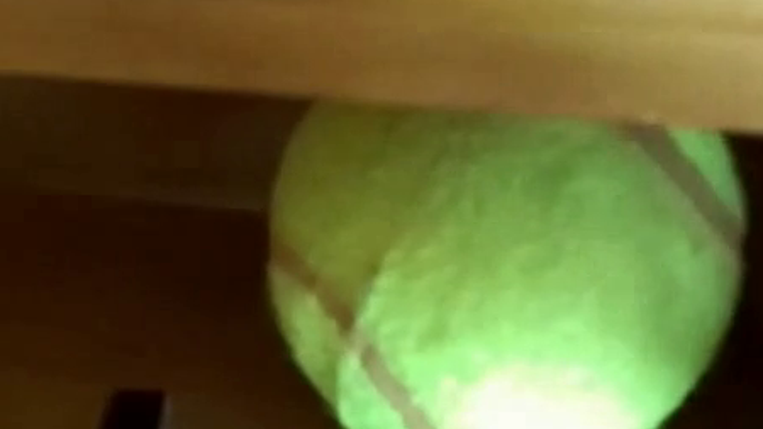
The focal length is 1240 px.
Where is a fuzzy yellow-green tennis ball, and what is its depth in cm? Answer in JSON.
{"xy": [506, 250], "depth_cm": 15.5}
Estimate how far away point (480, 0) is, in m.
0.113
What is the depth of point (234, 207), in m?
0.281
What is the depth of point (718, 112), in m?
0.119
